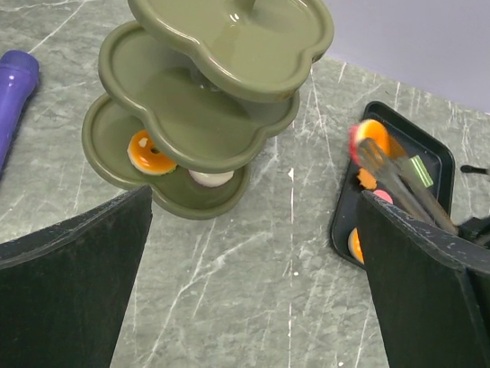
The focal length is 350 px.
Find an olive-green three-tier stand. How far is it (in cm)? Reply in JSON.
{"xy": [207, 71], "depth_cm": 28.7}
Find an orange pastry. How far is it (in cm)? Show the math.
Position in the image: (145, 156)
Opposite edges: (131, 139), (163, 174)
Span in pixels = √((163 − 131)² + (174 − 139)²) = 47 px
Actual span ≈ 6.4 cm
Depth = focal length × actual span / span in pixels = 350 × 6.4 / 47 = 47.7 cm
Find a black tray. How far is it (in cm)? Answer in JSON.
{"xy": [436, 157], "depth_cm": 76.8}
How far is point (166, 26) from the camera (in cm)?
28.0
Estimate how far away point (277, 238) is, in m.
0.55
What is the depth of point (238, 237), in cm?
52.2
